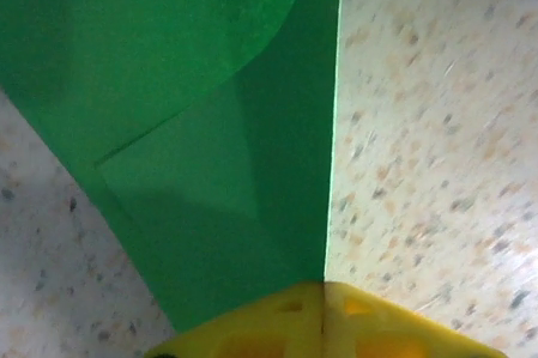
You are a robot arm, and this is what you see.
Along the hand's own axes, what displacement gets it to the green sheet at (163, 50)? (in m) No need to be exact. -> 0.04 to the left; 0.04 up; 0.04 forward
